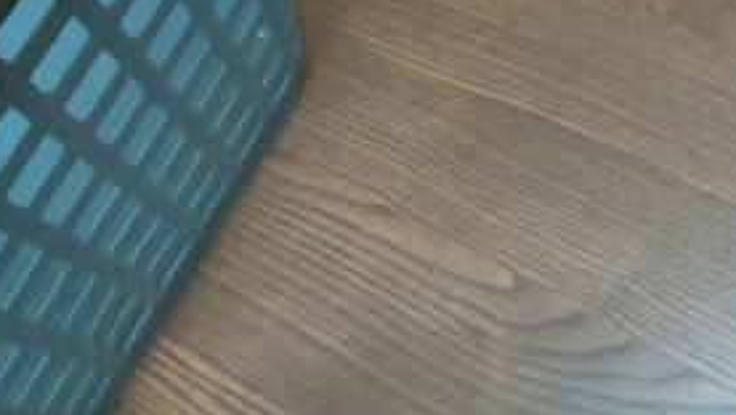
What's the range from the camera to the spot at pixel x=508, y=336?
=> 44.7 cm
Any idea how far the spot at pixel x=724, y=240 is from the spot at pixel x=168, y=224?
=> 28.2 cm
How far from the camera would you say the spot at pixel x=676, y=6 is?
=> 49.0 cm
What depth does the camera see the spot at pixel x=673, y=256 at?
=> 44.2 cm
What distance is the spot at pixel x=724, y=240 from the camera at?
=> 43.9 cm
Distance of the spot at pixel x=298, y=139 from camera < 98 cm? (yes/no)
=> yes
